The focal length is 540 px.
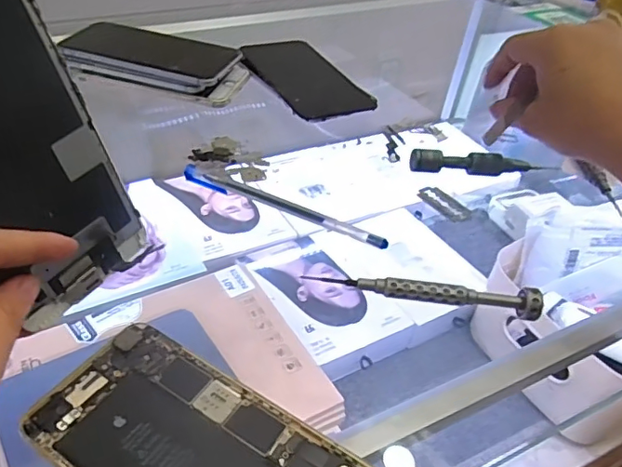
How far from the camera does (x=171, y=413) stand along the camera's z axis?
0.764 feet

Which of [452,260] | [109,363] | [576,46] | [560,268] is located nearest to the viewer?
[109,363]

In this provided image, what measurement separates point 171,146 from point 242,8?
5.488 feet

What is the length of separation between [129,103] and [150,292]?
0.890ft

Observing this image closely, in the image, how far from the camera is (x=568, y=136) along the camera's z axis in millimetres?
324

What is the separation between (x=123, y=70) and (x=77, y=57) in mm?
43

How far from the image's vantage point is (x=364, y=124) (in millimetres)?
461

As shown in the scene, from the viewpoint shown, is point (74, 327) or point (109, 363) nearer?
point (109, 363)

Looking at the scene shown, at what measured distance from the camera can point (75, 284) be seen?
241 millimetres

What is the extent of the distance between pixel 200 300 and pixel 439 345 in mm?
283

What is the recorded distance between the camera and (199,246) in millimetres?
651

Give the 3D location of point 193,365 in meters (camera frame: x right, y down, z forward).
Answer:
(-0.057, 0.064, 0.254)

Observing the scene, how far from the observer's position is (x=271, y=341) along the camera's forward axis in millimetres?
522

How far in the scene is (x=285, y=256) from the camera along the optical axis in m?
0.663

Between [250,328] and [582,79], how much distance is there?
352mm

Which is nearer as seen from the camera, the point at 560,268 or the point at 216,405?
the point at 216,405

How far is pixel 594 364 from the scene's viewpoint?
506 millimetres

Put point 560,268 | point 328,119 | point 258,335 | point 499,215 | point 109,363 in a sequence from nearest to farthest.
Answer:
1. point 109,363
2. point 328,119
3. point 258,335
4. point 560,268
5. point 499,215

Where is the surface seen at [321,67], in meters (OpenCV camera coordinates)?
(0.007, -0.156, 0.517)

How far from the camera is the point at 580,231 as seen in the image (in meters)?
0.606

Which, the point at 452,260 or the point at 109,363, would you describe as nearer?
the point at 109,363

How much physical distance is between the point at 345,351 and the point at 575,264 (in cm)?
27.8

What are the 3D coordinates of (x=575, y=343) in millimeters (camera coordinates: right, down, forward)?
(146, 62, 312)
